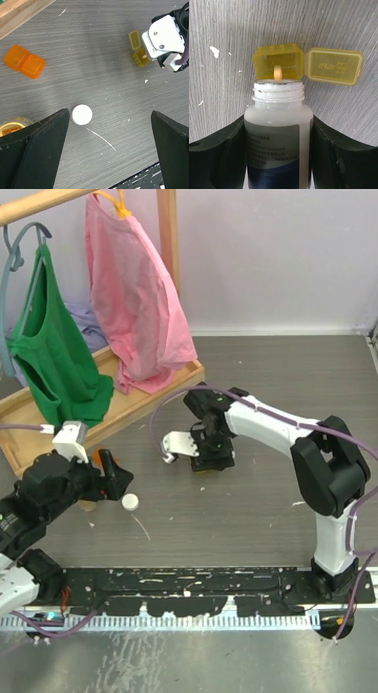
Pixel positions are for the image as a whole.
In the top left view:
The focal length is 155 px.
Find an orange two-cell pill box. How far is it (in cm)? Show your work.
Location: (24, 63)
Edge pixels: (19, 71), (29, 52)
Size in pixels = sqrt((29 - 19)^2 + (71 - 52)^2) = 21 px
True size: about 3.6 cm
Distance = focal length * true size / size in pixels = 155 * 3.6 / 21 = 26.6 cm
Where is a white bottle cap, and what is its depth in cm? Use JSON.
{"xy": [81, 114], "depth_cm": 29.4}
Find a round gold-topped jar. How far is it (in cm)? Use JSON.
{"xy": [10, 128], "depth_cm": 17.9}
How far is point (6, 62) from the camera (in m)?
0.251
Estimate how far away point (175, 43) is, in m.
0.207
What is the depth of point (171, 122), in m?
0.109
